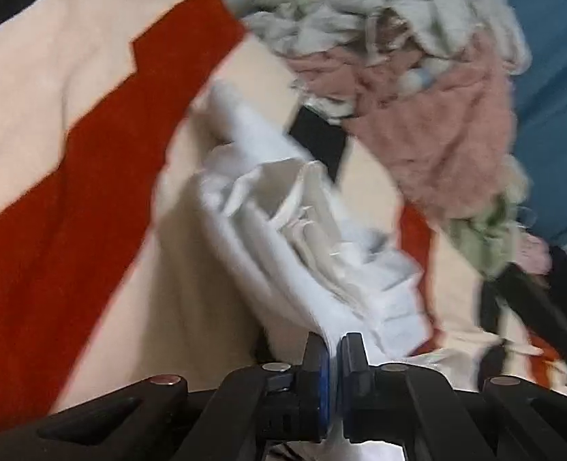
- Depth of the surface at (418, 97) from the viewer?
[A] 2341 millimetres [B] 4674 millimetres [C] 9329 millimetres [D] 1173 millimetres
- D
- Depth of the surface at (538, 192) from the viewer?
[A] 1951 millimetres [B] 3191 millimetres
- A
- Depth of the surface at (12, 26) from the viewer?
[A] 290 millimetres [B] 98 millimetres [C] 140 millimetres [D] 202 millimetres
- A
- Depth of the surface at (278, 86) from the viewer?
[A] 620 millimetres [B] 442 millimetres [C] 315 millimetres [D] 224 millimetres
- A
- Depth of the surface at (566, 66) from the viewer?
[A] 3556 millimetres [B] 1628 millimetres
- B
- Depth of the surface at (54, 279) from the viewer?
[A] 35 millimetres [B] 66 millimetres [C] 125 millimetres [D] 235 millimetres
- D
